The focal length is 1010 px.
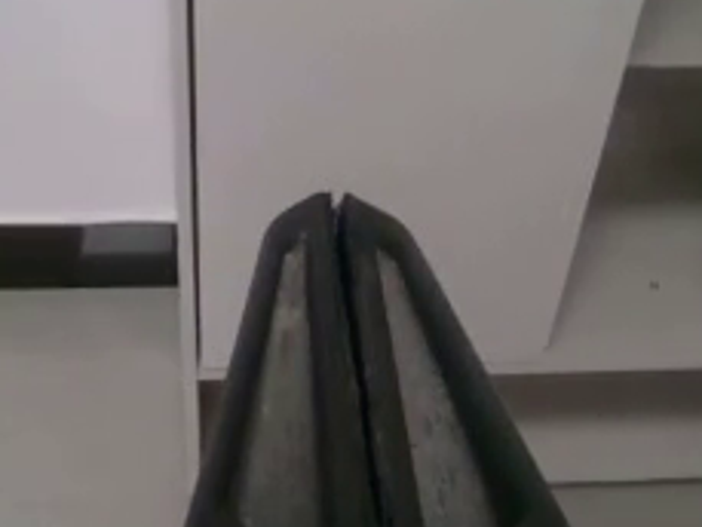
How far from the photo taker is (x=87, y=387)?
702 mm

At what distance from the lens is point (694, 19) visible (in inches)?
22.52

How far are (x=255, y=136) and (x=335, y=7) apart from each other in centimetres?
7.3

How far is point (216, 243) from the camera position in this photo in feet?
1.67

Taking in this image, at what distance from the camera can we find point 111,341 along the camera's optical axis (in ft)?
2.41

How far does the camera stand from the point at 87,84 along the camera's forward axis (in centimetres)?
68.0

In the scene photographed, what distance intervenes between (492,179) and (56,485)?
352mm

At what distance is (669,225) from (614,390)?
0.12 metres

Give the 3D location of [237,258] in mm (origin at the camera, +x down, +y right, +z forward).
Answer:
(-3, -61, 518)

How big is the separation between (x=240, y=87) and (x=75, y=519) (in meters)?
0.33

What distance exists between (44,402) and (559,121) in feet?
1.34

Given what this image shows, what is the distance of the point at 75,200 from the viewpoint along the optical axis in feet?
2.41

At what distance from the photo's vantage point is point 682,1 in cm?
59.1

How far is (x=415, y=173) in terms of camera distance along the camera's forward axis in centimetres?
50.1

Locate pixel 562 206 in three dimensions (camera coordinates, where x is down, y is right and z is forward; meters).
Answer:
(-0.030, 0.107, 0.531)

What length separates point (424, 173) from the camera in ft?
1.65

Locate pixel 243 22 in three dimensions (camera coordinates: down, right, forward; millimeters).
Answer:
(-106, -49, 435)
